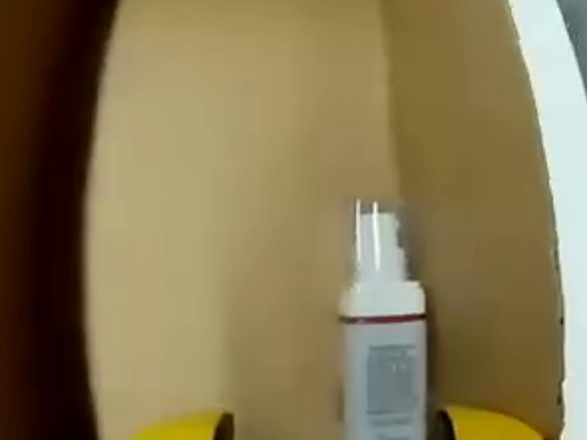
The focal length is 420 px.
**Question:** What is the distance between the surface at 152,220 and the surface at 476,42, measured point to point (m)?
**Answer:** approx 0.125 metres

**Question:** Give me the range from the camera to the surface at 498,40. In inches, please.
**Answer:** 3.6 inches or so.

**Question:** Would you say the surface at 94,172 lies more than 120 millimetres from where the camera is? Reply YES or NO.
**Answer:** YES.

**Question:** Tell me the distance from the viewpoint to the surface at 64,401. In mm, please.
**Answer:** Around 133 millimetres.

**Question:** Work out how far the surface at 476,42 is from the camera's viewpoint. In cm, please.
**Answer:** 10.1 centimetres from the camera.

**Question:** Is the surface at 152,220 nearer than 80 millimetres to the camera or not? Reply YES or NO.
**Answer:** NO.

